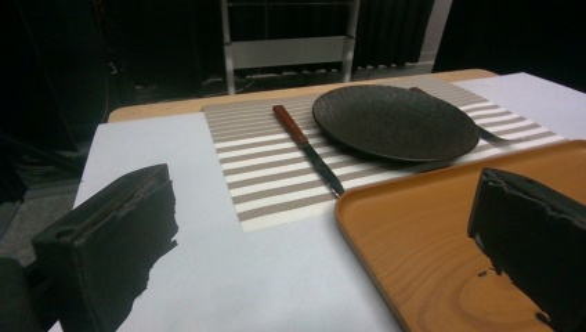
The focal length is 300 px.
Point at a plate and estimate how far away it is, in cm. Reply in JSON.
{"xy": [393, 122], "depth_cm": 40.6}
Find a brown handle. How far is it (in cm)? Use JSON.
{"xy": [285, 121], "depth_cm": 39.3}
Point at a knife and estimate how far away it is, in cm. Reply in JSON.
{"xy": [328, 176], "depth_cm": 31.3}
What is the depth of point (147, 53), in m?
1.65
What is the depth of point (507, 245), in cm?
7.6
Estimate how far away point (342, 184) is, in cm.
30.7
